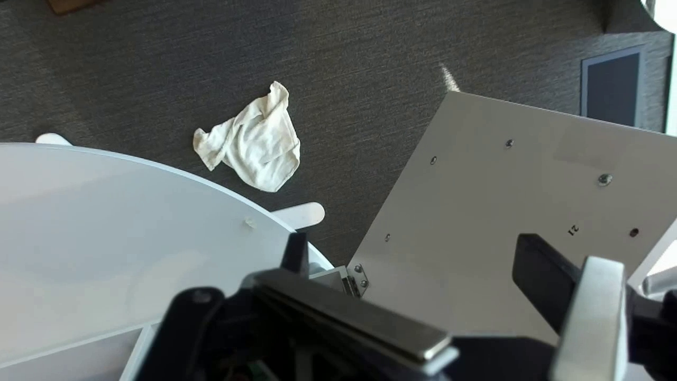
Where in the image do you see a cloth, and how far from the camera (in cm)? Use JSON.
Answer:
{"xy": [259, 140], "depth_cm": 124.3}

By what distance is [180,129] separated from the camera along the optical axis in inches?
47.56

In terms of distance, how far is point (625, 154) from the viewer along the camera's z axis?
0.225 metres

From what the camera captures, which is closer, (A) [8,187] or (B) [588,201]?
(B) [588,201]

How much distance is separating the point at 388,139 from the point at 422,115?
14.4cm

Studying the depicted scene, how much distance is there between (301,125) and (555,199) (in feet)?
3.522

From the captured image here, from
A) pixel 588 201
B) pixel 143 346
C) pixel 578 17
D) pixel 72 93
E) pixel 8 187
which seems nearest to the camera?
pixel 588 201

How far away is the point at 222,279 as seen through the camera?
0.549m

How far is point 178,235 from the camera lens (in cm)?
52.0

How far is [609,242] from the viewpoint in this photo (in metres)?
0.211

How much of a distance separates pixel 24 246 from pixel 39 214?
50 mm

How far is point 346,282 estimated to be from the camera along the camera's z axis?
489 mm

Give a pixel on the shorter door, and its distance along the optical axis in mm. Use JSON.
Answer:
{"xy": [475, 211], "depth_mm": 322}

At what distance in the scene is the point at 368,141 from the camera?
1331mm

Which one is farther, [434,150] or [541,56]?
[541,56]

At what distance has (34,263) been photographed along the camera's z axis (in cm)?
49.6

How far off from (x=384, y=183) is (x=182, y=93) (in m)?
0.724

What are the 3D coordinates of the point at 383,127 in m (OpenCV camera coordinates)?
(0.146, -0.222, 1.325)

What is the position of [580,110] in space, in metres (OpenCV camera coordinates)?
(0.900, -0.309, 1.457)
